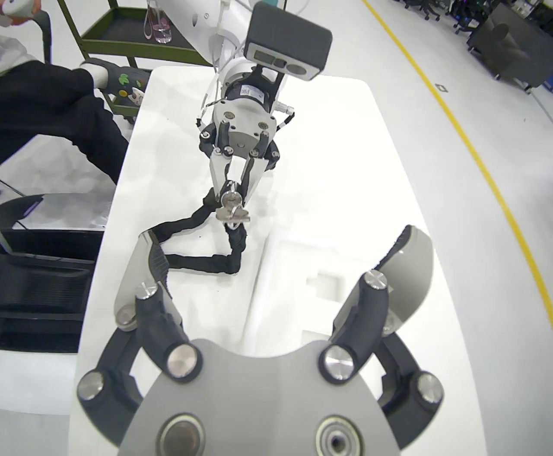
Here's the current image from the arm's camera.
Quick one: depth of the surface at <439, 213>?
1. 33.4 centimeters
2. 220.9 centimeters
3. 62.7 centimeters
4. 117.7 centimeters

4

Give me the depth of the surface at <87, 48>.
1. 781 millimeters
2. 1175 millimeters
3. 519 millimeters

1

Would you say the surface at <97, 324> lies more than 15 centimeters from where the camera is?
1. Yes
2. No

1

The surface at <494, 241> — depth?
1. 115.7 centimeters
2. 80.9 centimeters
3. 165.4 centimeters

1

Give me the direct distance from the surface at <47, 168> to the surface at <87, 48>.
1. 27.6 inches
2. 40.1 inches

1

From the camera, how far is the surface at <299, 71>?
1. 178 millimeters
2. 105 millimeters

1

